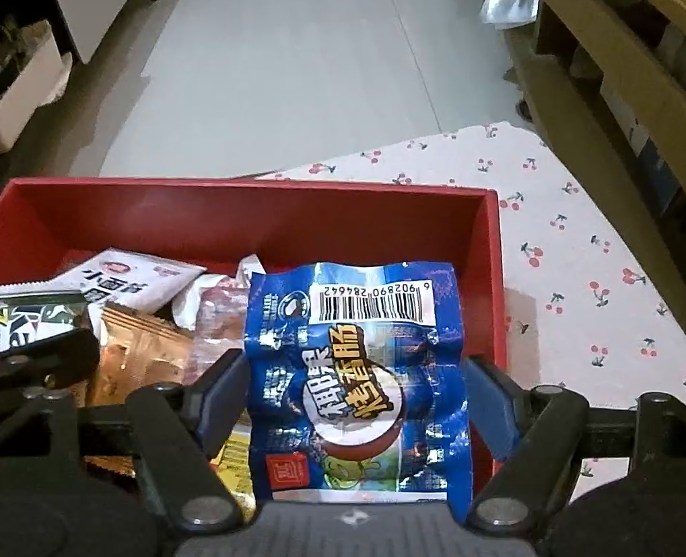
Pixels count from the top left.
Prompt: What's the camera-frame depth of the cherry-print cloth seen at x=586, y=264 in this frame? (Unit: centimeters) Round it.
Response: Roughly 28 cm from the viewpoint.

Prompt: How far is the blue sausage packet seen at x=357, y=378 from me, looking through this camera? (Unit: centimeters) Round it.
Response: About 14 cm.

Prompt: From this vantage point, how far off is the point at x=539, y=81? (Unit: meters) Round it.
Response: The point at x=539, y=81 sits about 0.64 m away.

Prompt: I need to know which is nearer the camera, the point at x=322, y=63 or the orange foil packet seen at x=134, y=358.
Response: Looks like the orange foil packet seen at x=134, y=358.

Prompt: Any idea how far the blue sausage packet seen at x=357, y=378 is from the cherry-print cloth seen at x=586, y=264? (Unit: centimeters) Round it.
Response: Straight line: 21 cm.

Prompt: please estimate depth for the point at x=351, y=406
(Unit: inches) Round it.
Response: 5 in, roughly.

